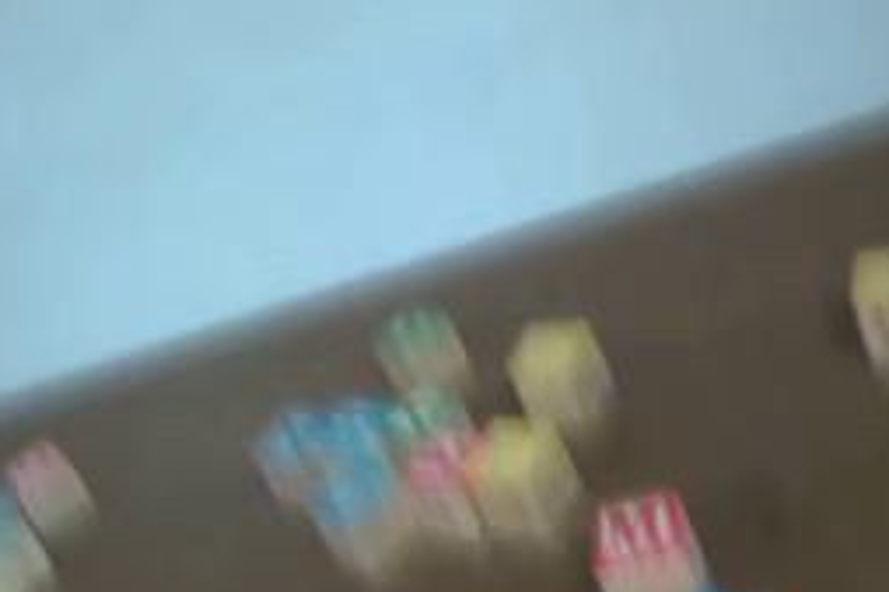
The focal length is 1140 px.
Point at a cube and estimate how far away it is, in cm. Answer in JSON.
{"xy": [561, 376], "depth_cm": 48.3}
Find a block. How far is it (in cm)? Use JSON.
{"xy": [649, 565], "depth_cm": 36.4}
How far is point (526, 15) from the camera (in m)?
0.631
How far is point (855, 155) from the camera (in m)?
0.604
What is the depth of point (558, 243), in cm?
64.4
